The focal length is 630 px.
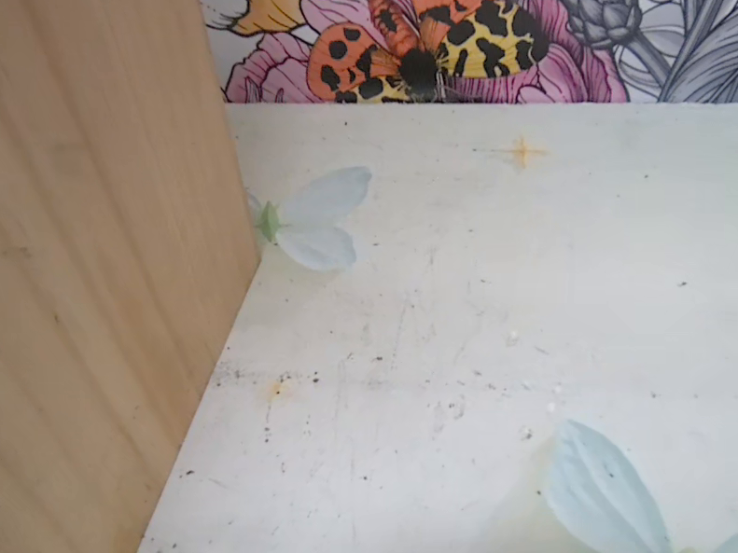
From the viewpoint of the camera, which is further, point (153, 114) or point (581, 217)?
point (581, 217)

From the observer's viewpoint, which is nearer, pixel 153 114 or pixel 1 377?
pixel 1 377

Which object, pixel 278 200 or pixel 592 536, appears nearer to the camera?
pixel 592 536

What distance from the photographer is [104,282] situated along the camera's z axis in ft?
0.603

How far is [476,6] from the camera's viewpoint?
39.7 centimetres

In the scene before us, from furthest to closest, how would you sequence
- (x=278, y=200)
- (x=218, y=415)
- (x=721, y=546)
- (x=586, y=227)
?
(x=278, y=200), (x=586, y=227), (x=218, y=415), (x=721, y=546)

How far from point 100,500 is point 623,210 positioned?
0.876 ft

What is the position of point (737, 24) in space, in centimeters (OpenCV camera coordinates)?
(22.4, -14.0, 38.4)

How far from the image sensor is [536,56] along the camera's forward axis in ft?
1.348

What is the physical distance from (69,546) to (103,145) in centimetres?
10.3

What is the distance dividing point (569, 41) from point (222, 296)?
0.272 meters

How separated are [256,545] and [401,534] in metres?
0.049

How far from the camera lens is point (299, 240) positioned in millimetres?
320

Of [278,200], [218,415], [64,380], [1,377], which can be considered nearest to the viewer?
[1,377]

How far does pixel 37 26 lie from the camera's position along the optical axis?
6.24 inches

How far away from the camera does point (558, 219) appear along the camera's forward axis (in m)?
0.319

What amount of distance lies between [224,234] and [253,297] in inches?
1.39

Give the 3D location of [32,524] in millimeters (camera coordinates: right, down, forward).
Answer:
(-84, 59, 156)

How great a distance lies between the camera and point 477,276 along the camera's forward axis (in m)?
0.293

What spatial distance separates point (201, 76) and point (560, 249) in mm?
174

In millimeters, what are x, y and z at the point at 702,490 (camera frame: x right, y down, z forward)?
(118, 71, 207)

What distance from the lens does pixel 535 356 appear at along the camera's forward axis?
0.840ft

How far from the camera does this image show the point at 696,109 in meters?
0.384
